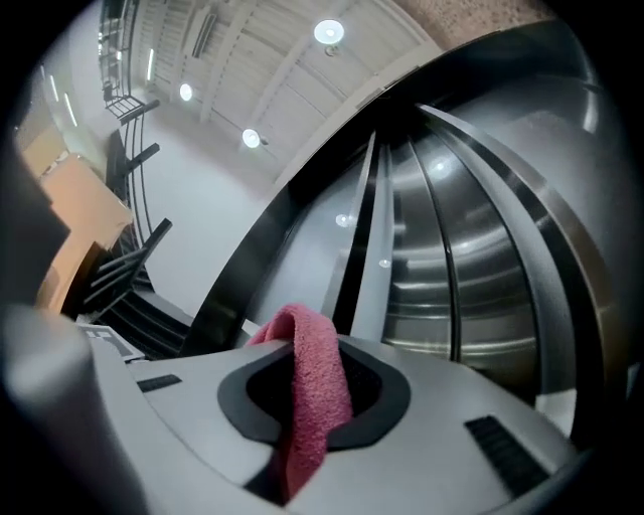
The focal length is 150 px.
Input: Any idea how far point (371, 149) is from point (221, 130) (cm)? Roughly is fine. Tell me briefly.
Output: It comes to 675 centimetres.
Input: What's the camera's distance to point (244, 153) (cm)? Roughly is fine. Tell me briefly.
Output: The camera is 487 centimetres from point (244, 153).
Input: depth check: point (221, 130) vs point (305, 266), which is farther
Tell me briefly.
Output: Probably point (221, 130).
